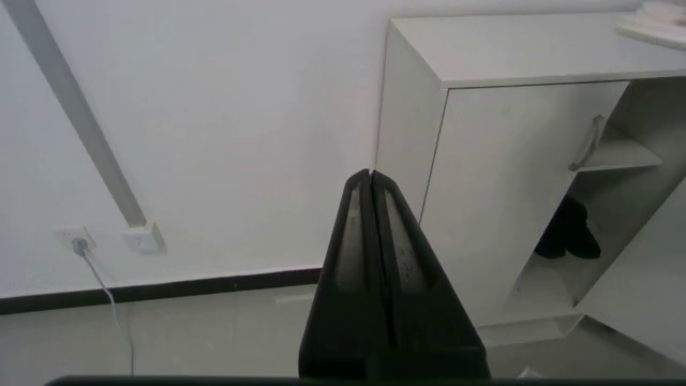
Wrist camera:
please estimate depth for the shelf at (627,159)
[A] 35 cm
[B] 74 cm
[B]
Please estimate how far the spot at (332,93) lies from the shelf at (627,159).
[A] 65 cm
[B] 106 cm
[A]
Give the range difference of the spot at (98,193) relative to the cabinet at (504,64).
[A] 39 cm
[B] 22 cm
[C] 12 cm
[A]
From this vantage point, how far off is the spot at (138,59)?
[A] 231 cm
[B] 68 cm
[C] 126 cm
[B]
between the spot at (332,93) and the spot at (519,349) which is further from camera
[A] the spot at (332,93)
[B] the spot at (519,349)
[B]
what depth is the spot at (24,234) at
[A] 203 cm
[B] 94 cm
[B]
